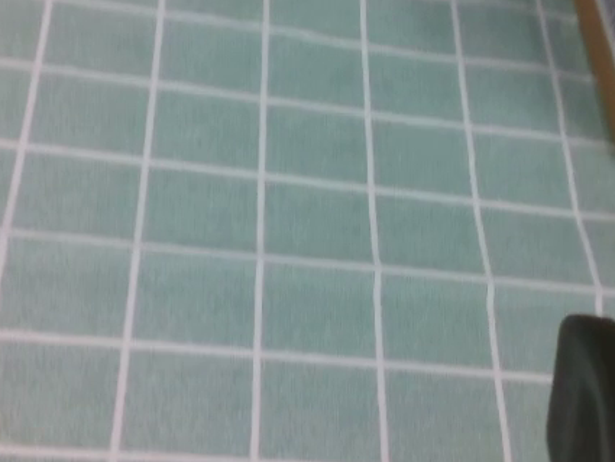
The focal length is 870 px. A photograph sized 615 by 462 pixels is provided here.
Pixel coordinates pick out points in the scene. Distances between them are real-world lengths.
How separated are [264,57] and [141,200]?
0.09 m

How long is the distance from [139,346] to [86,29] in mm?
145

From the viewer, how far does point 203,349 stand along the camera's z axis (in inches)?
12.52

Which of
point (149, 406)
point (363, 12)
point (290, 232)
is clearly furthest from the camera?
point (363, 12)

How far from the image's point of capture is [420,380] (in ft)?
1.09

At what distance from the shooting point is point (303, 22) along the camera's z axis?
1.320 ft

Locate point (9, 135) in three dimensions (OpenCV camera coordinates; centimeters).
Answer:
(-11.6, -3.7, 34.0)

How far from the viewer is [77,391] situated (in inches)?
11.85

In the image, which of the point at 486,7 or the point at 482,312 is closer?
the point at 482,312

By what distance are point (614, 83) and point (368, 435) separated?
0.685ft

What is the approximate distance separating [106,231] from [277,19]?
0.14 m

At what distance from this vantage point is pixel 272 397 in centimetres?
31.6

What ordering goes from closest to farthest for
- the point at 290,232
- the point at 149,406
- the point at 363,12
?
the point at 149,406 → the point at 290,232 → the point at 363,12

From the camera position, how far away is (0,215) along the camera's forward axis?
1.062ft

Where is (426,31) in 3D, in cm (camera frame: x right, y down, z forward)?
(5.7, -9.6, 41.7)

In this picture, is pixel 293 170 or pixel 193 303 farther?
pixel 293 170

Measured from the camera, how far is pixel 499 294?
0.36 metres

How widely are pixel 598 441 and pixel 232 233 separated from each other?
259 millimetres

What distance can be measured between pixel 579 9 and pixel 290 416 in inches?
10.31

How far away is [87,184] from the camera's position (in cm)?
33.8

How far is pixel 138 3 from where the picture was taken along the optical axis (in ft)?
1.26

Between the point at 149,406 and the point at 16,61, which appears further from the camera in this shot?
the point at 16,61

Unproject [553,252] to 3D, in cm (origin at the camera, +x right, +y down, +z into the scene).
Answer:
(10.4, 0.9, 37.3)
